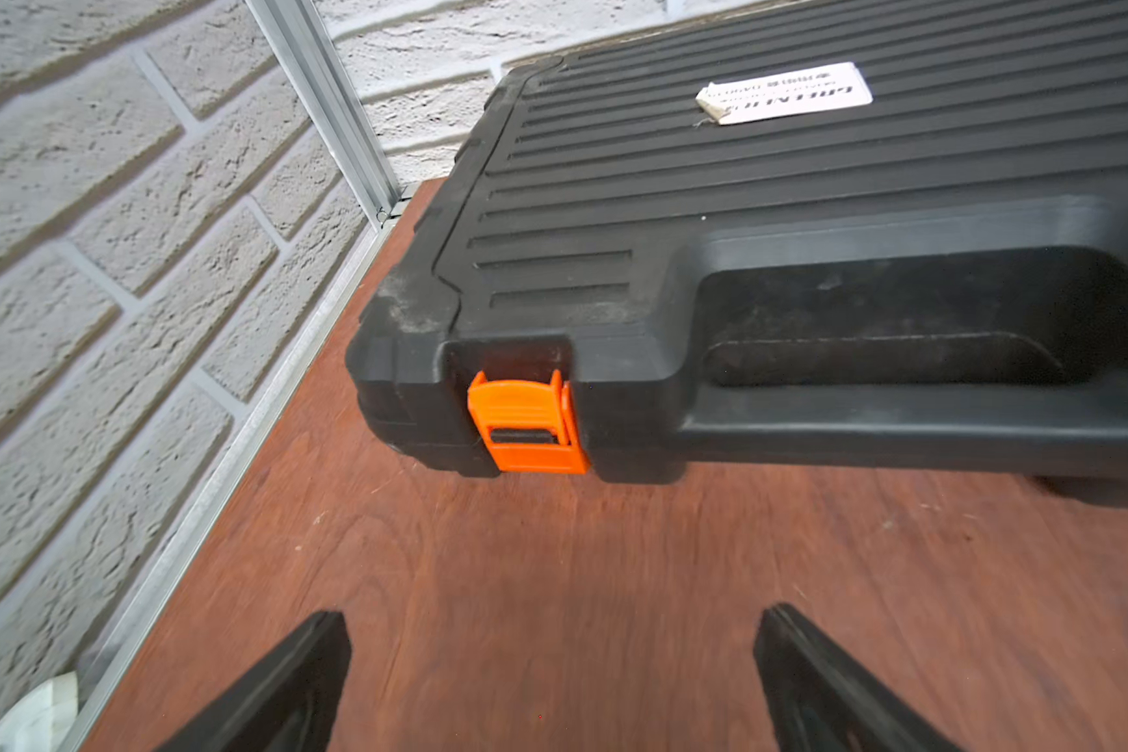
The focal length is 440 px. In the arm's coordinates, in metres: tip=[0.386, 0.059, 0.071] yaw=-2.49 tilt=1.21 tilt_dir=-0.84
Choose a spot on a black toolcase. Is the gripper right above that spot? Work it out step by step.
Black toolcase: pixel (892, 282)
Spot straight below the gripper: (598, 675)
Offset right in the picture: about 0.106 m
Offset up in the picture: about 0.083 m
Picture right, in the arm's axes = (cos(yaw), sin(yaw)) = (cos(-2.49), sin(-2.49)) = (-0.795, -0.606)
Picture up, in the arm's axes = (-sin(yaw), cos(yaw)) = (0.606, -0.795)
Move = offset right * picture right + offset up * picture up = 0.106 * (-0.795, -0.606) + 0.083 * (0.606, -0.795) = (-0.034, -0.130) m
Target = tip + move = (0.386, 0.059) + (-0.034, -0.130) = (0.352, -0.071) m
Length of the move = sqrt((-0.034)^2 + (-0.130)^2) = 0.134 m
Lined up (within 0.02 m)? 0.134 >= 0.02, so no
